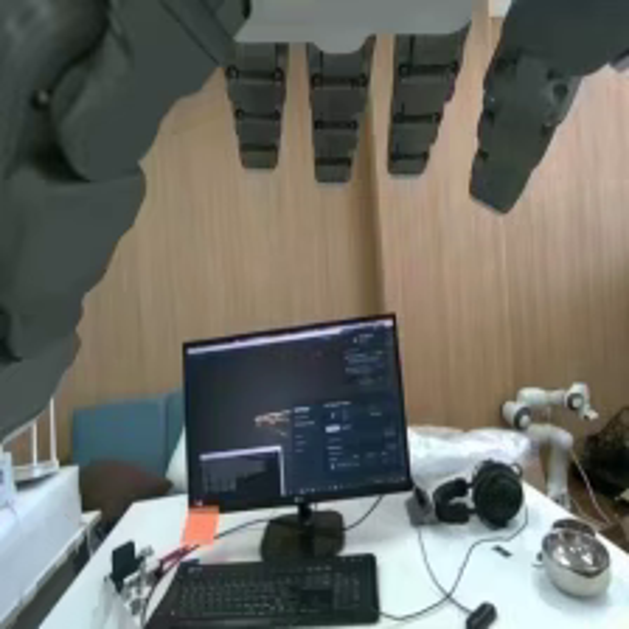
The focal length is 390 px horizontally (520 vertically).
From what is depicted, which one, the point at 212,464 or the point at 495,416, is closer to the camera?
the point at 212,464

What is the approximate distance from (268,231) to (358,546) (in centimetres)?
200.5

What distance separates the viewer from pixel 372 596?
72.8 cm

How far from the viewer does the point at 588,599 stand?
687 mm

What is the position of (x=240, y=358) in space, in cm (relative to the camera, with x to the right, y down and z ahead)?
(-19.7, 8.6, 96.8)

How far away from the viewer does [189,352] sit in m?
0.973

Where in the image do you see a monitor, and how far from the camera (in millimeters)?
[299, 414], 948 millimeters

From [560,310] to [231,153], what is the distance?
8.236ft

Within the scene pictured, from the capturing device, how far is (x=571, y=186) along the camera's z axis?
2.817 meters

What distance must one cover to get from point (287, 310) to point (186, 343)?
171.6 cm

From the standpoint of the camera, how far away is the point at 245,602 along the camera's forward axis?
2.473 feet

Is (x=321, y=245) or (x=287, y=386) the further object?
(x=321, y=245)

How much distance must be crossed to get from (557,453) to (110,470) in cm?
272.5

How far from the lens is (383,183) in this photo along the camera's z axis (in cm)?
253.5

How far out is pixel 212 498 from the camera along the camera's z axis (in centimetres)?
93.2

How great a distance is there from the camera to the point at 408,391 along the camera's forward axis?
2526 mm

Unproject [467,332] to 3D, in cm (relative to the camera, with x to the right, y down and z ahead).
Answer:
(100.4, 10.1, 258.8)

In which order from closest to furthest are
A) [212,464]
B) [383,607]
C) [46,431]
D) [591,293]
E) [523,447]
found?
[383,607] < [212,464] < [523,447] < [46,431] < [591,293]
